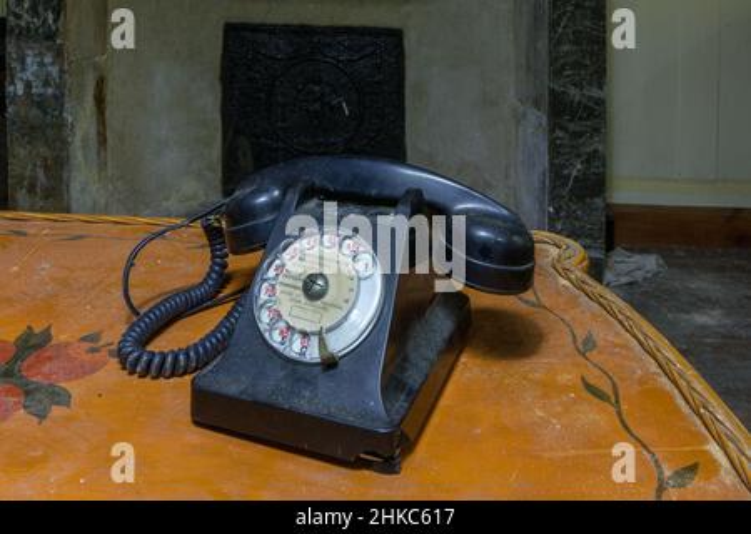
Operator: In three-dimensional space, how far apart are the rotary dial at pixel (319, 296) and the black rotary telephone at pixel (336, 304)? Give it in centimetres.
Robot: 1.5 centimetres
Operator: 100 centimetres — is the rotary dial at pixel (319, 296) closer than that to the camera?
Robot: Yes
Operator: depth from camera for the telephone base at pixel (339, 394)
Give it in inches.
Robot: 28.9 inches
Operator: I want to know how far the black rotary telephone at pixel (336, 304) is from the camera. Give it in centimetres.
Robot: 76.9 centimetres
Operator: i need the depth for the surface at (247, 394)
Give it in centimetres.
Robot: 73.9 centimetres
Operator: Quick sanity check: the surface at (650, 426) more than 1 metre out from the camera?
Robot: No
